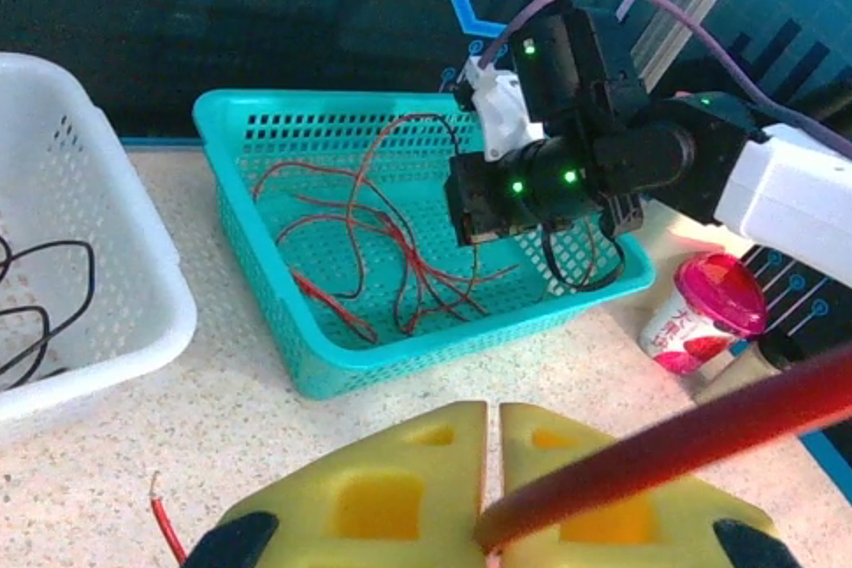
### Across the image, toward the pink-lidded cup, which way does the white basket @ (20, 150) need to go? Left or right? Return JSON.
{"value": "right"}

### In image coordinates, must the pink-lidded cup move up or down to reach the teal basket @ (255, 131)? Return JSON.
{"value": "up"}

### In terms of the image's left and right, which way does the white basket @ (20, 150) go to reach the teal basket @ (255, 131)? Return JSON.
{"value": "right"}

### For moving the pink-lidded cup to the white basket @ (20, 150), state the direction in the image: up or down. Return JSON.
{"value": "up"}

